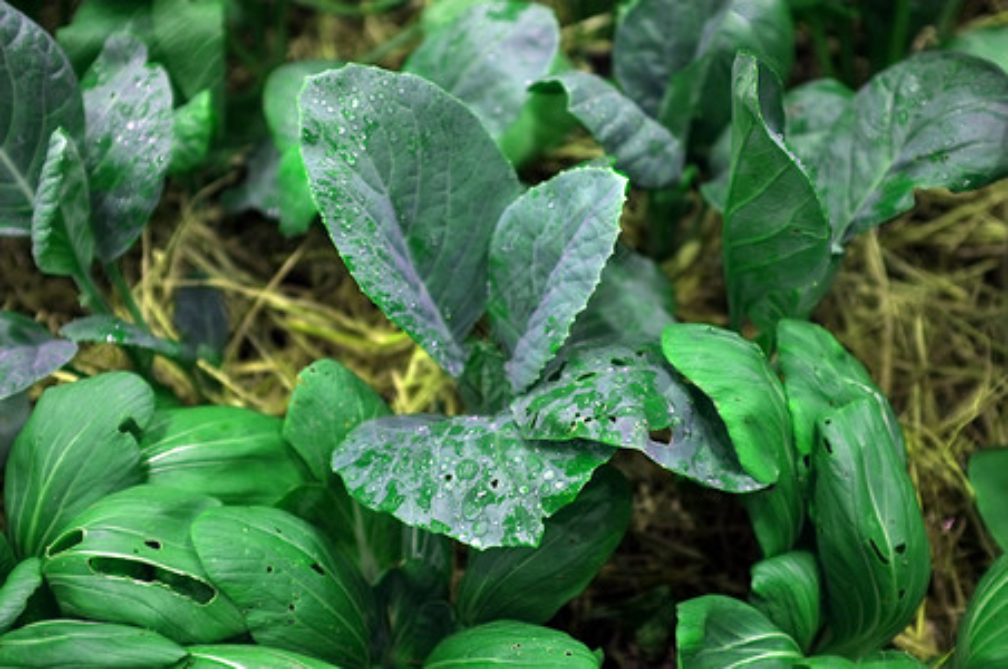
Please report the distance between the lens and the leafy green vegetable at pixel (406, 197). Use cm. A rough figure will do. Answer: 73 centimetres.
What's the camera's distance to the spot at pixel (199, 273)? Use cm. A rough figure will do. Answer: 93 centimetres.
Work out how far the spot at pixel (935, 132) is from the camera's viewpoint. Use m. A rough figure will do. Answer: 0.77 metres.
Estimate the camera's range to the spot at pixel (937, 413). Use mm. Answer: 861 millimetres.
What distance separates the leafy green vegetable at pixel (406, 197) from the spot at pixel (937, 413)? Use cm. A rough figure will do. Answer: 31 centimetres.
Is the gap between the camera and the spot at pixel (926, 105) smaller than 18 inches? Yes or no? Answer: No.
